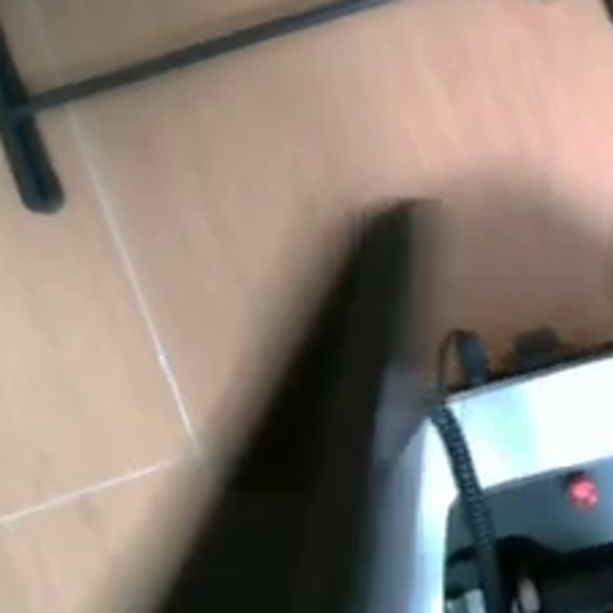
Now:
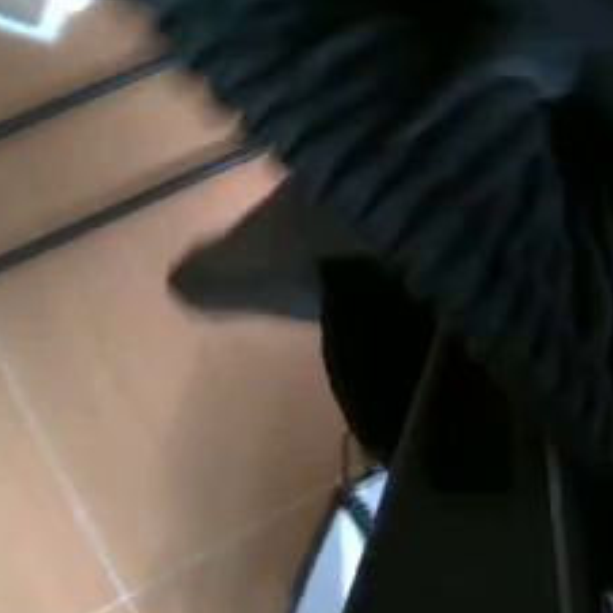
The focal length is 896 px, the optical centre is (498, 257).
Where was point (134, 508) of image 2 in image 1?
[217, 361]
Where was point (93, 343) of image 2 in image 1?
[194, 181]
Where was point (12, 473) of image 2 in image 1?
[99, 304]
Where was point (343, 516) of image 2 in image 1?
[428, 426]
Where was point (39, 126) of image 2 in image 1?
out of view
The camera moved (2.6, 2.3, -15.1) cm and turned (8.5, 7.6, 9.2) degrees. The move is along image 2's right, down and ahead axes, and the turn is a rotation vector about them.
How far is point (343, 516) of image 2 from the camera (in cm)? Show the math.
In image 1: (428, 426)
Lens distortion: small
With the camera's turn undone = (428, 426) rotated by (-8.5, -7.6, -9.2) degrees = (342, 592)
Parallax in y = 592 − 516 = 76 px
Pixels from centre = 592 − 257 = 335 px
Depth = (focal length × move down − pixels from centre × move ahead) ÷ parallax = (896 × 2.3 − 335 × (-15.1)) ÷ 76 = (2060.8 − (-5058.5)) ÷ 76 = 7119.3 ÷ 76 = 93.7 cm
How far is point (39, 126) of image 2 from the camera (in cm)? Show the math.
In image 1: out of view, so can't triangulate
Depth ≈ 123.5 cm
